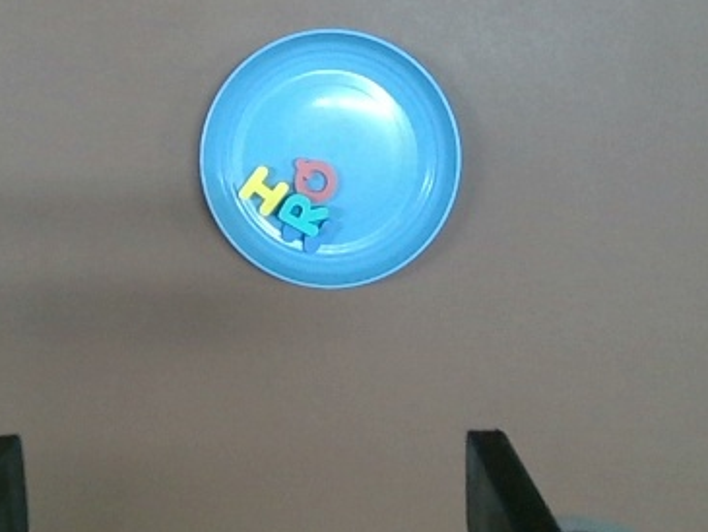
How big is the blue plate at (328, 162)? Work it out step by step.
Actual size ≈ 19.7 cm
Edge pixels: (200, 158), (460, 158)
Size in pixels = 460 − 200 = 260 px
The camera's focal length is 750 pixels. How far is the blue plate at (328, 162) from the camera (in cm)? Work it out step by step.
Distance = focal length × actual size ÷ size in pixels = 750 × 19.7 ÷ 260 = 56.8 cm
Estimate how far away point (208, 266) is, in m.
0.605
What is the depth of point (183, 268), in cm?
60.6
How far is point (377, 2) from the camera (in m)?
0.581
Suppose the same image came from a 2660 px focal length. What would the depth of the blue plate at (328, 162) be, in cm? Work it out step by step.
Distance = focal length × actual size ÷ size in pixels = 2660 × 19.7 ÷ 260 = 201.5 cm
